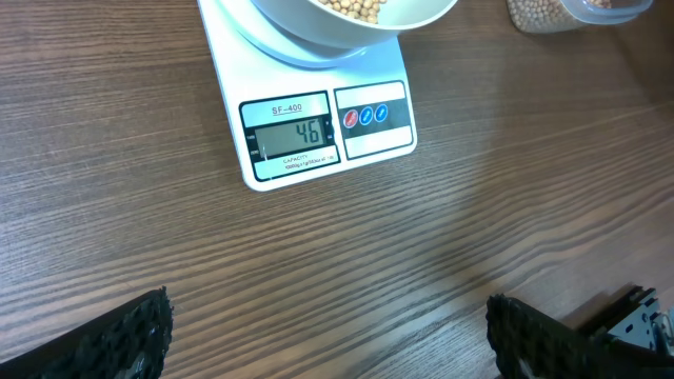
After a 10 inches push forward along its pointing axis, is the end effector still shy of the white scale @ (319, 101)?
nope
if the hand moves 9 inches straight ahead, does it still fall short of the white bowl @ (302, 16)
nope
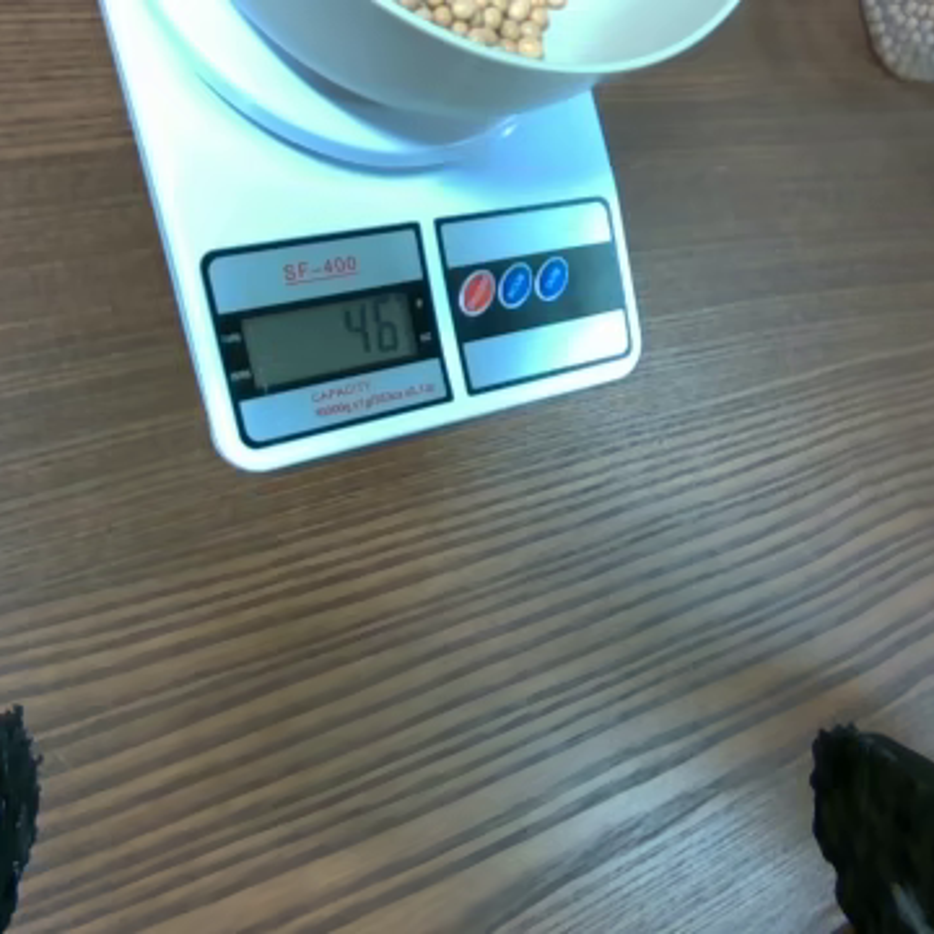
After a 10 inches push forward along its pointing axis, is the end effector still shy of the white bowl @ (359, 40)?
nope
if the hand moves 5.1 inches straight ahead, does it still fall short of the white scale @ (400, 250)
yep
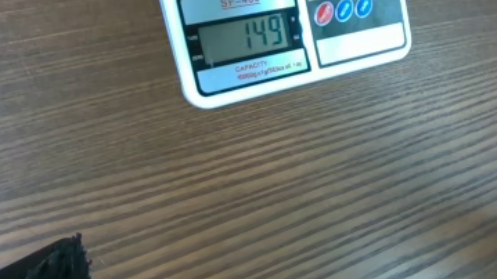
After a 4 inches push forward along its pointing axis, is the end effector still shy of the scale display @ (245, 37)?
yep
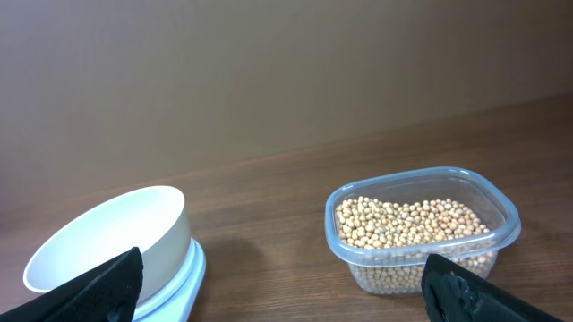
After a 10 inches push forward along its pointing axis, is the end effector still shy of the white scale @ (167, 305)?
nope
